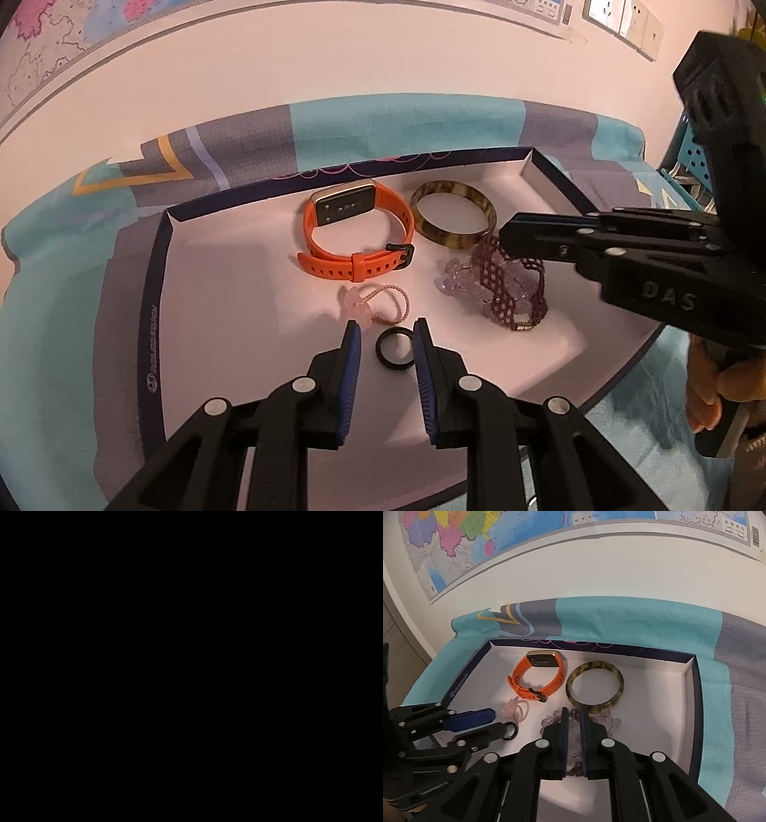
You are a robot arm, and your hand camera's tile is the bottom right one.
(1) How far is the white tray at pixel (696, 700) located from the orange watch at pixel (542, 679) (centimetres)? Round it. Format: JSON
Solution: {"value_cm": 17}
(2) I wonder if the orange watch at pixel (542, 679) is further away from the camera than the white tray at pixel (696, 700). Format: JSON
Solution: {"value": true}
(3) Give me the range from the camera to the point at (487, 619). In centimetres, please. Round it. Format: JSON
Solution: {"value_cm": 35}
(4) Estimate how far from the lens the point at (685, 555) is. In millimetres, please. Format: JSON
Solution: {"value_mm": 132}
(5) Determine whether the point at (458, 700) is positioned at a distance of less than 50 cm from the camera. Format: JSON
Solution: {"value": true}
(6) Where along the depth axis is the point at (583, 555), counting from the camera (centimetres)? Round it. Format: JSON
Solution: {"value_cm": 19}
